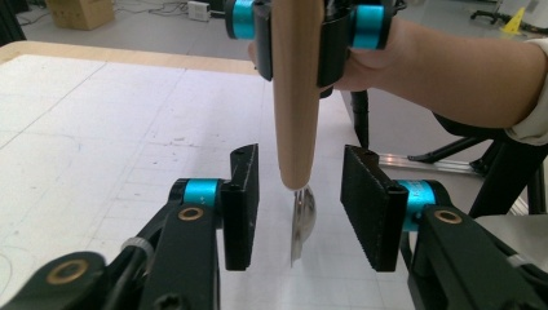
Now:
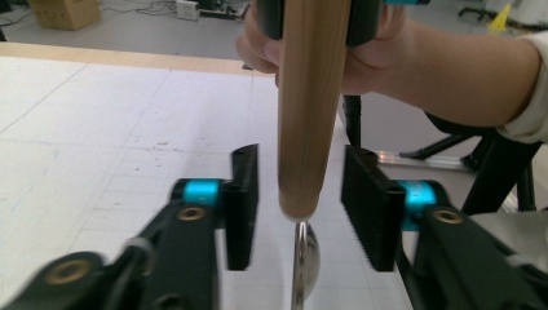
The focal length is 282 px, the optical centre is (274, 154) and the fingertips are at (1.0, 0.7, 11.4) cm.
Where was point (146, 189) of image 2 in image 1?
[164, 181]
